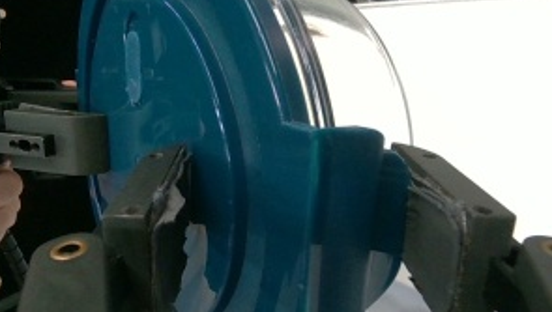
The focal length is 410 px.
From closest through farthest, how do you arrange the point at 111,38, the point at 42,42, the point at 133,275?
the point at 133,275 → the point at 111,38 → the point at 42,42

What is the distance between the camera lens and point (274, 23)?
0.079 meters

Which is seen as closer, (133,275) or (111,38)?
(133,275)

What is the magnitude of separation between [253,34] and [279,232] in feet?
0.125

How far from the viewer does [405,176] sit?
86mm

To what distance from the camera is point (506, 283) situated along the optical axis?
67 millimetres

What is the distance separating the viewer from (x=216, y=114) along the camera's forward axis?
87 millimetres

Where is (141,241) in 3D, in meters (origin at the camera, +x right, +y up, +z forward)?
(-0.022, -0.014, 0.065)

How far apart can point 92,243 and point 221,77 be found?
4.3cm

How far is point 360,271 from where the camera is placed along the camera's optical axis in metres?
0.079

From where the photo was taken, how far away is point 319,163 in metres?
0.069

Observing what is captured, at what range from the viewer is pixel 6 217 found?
0.221 metres

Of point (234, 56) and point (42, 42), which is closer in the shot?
point (234, 56)

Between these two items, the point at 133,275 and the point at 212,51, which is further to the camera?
the point at 212,51

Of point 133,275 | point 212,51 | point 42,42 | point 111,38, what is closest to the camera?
point 133,275

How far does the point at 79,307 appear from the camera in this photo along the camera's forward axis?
51 millimetres

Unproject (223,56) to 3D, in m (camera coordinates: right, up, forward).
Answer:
(-0.011, 0.021, 0.087)

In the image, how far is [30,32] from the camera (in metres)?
0.996

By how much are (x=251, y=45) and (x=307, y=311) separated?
5.1 cm

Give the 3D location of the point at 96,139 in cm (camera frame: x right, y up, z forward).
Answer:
(-7.7, 0.7, 17.1)

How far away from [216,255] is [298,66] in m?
0.047

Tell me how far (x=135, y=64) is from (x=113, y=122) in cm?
4.6
